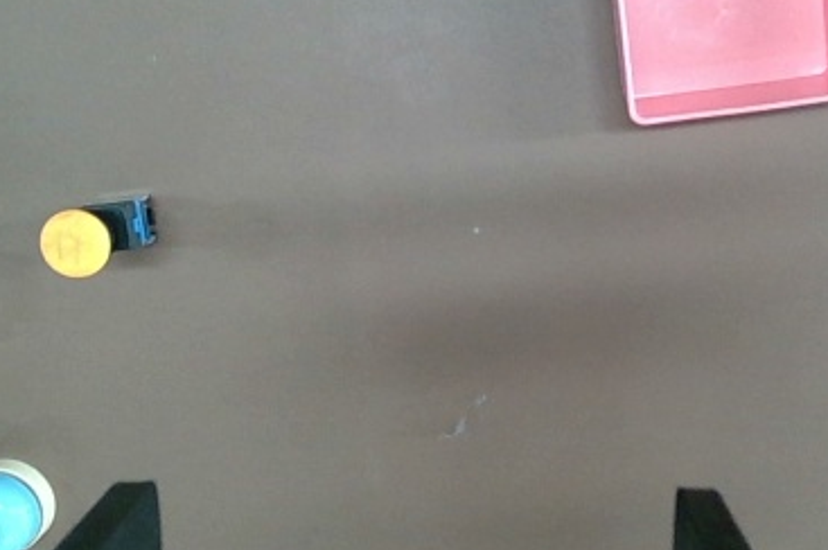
Is the pink bin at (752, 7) rightward of where the gripper currently is?
Options: Yes | No
Answer: Yes
Side offset from my fingertips to the yellow button?
Options: right by 21.3 centimeters | left by 21.3 centimeters
Answer: left by 21.3 centimeters
What vertical jog, in the gripper's own frame, puts the fingertips in line with the pink bin?
Options: down by 13.0 centimeters | up by 13.0 centimeters
Answer: up by 13.0 centimeters
